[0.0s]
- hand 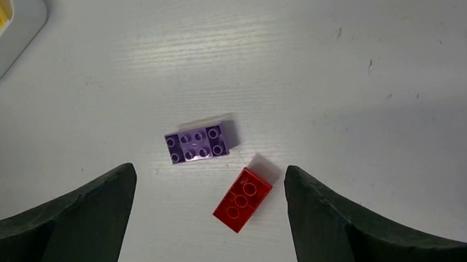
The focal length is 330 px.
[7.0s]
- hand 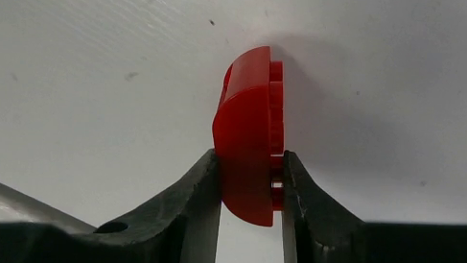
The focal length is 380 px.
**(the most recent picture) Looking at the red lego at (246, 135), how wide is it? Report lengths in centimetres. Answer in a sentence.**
The width of the red lego at (246, 135) is 2.5cm.

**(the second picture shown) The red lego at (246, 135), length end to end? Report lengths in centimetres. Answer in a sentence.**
At its longest, the red lego at (246, 135) measures roughly 6.9cm.

